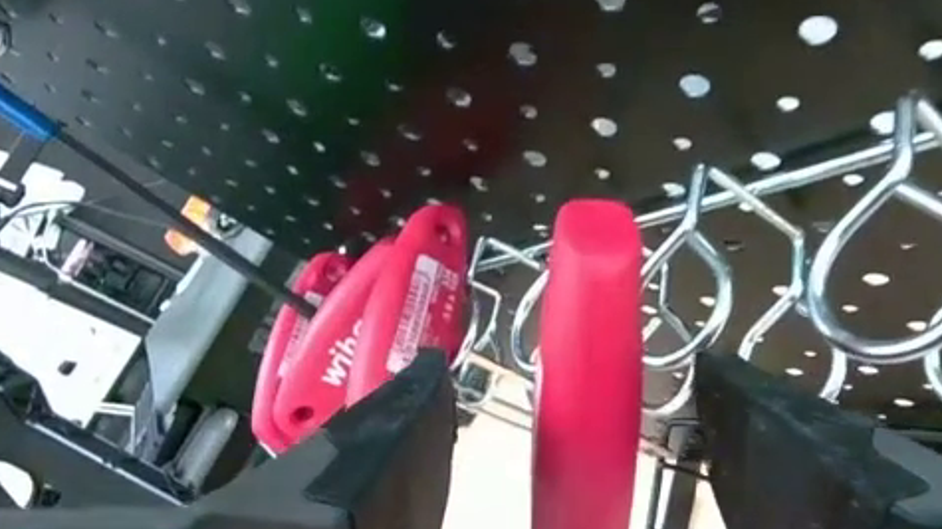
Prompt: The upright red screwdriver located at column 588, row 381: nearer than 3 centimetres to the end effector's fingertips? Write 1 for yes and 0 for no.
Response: 1

